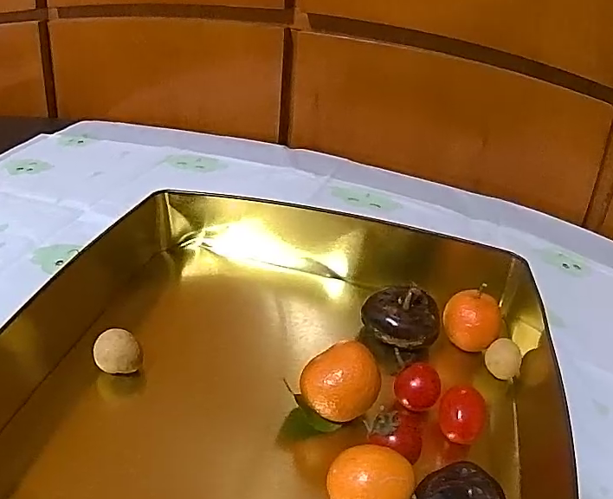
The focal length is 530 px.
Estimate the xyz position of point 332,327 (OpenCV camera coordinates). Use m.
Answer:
(0.017, 0.050, 0.344)

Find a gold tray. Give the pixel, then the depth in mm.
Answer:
[29, 323], 252 mm

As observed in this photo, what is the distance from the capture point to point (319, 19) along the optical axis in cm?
57.8

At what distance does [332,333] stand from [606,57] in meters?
0.431

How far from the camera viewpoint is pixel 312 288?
0.377 m

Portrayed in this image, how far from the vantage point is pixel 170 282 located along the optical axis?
0.368 metres

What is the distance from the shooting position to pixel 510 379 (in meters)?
0.311

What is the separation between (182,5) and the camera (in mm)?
611

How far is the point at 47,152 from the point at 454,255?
48.7 centimetres

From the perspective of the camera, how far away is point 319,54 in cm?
59.0

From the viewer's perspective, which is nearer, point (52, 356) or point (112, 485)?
point (112, 485)

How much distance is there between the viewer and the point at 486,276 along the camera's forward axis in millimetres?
364

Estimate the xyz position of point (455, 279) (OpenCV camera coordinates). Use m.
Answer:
(0.108, 0.019, 0.371)

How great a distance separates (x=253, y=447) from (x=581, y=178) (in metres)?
0.488

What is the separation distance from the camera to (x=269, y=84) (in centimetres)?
62.6

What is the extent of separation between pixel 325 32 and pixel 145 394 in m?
0.465

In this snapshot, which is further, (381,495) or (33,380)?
(33,380)

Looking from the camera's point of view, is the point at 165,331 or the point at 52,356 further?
the point at 165,331
